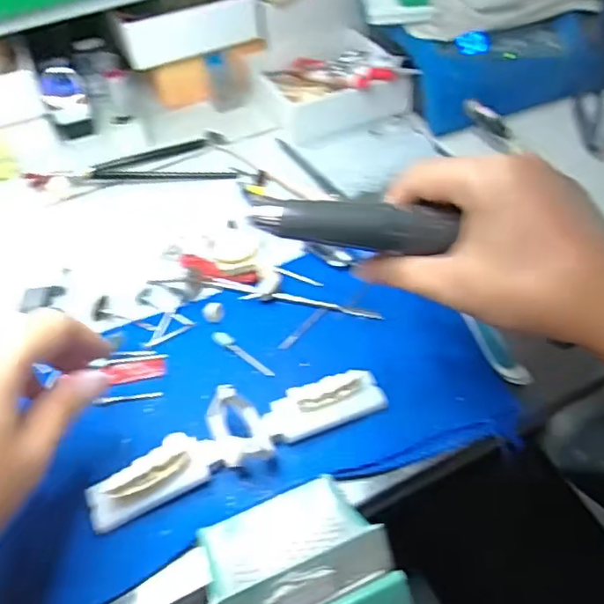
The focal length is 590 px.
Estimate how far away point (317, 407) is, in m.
0.332
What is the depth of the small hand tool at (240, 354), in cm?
38.7
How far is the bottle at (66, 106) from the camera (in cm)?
57.7
